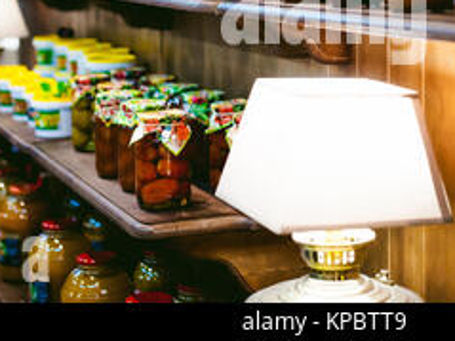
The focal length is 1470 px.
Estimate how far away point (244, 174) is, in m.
2.016
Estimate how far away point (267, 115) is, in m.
2.004
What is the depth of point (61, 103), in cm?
324.8
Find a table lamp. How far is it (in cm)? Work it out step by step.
Pixel: (334, 180)
Edge pixels: (311, 79), (360, 301)
Apparent span = √((360 - 311)² + (301 - 79)²) = 227 px
Actual span ≈ 30.3 cm
Distance = focal length × actual span / apparent span = 1470 × 30.3 / 227 = 196.2 cm
